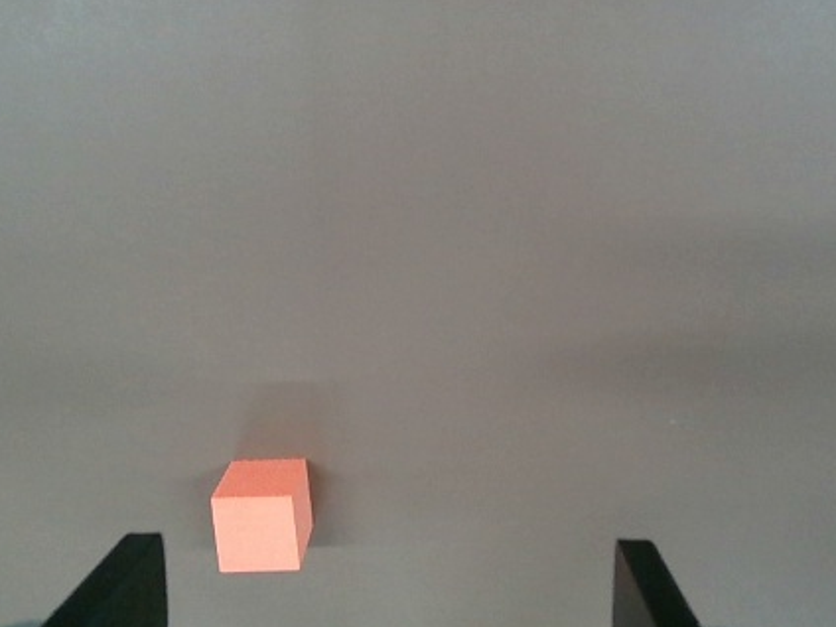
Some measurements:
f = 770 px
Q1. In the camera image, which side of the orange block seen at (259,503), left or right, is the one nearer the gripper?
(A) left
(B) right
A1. (B) right

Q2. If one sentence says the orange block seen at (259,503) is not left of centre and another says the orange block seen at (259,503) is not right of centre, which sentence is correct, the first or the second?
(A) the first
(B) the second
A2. (B) the second

